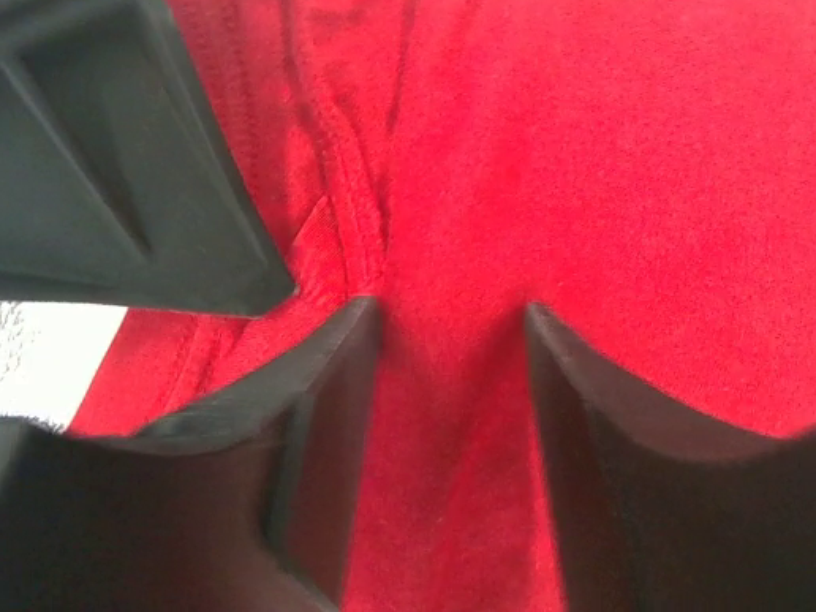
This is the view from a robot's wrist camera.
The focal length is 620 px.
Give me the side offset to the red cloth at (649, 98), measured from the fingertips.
Maybe 1.9 inches right.
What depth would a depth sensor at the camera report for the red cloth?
Approximately 5.9 inches.
